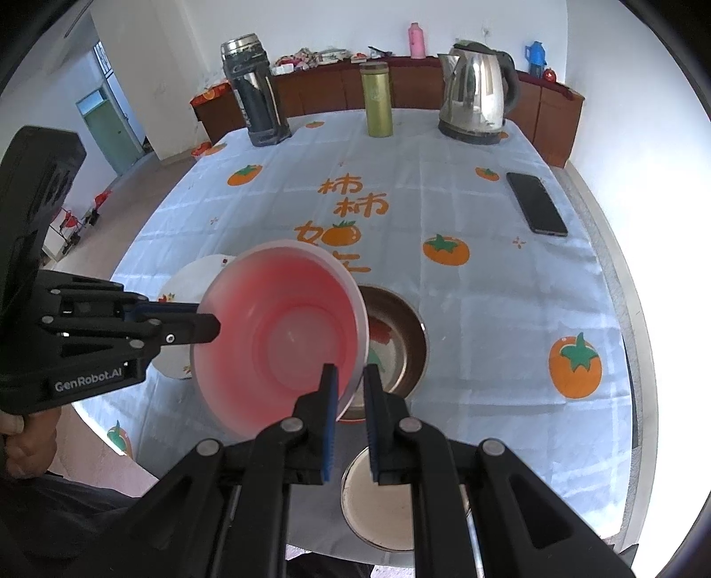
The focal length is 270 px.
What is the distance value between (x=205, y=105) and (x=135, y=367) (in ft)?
9.968

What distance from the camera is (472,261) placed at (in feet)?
1.072

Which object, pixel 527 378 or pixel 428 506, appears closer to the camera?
pixel 428 506

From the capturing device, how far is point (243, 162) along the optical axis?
59.7 cm

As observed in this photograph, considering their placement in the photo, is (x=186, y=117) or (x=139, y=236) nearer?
(x=139, y=236)

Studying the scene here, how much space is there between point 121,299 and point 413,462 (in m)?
0.175

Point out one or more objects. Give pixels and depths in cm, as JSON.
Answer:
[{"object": "black phone", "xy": [536, 202], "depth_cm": 36.1}, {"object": "steel bowl", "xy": [396, 343], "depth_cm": 24.3}, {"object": "small cream enamel bowl", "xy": [382, 511], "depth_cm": 19.7}, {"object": "steel kettle", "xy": [476, 94], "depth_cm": 41.1}, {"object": "translucent pink plastic bowl", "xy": [280, 338], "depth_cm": 19.1}, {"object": "dark thermos", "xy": [253, 89], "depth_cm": 48.5}]

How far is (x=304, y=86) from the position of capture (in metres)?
1.772

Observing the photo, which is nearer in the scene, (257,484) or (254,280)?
(257,484)

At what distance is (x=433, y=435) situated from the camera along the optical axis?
7.2 cm

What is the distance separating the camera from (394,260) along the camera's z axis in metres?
0.346

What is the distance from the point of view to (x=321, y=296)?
17.4cm

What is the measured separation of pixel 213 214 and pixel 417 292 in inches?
16.90

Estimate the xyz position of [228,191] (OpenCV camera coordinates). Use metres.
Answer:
(-0.265, -0.248, 0.525)

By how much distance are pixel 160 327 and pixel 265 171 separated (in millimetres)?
526

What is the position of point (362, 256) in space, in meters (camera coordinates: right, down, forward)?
(0.019, -0.063, 0.358)

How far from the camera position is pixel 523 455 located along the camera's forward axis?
0.651 feet

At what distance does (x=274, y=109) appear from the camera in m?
0.540
